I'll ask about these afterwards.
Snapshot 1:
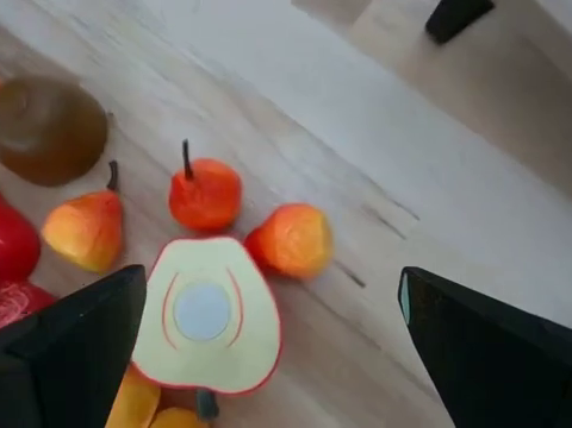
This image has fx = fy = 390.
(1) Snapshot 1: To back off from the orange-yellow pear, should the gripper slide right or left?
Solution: right
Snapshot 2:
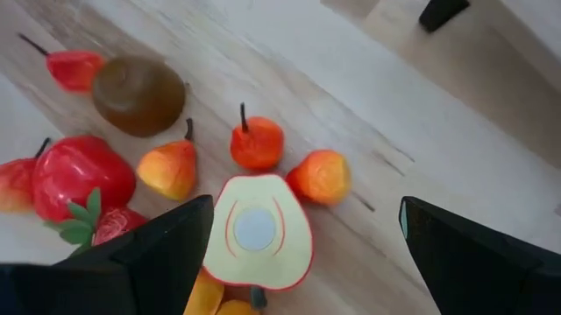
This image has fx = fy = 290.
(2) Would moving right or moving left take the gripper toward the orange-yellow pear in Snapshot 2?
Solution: left
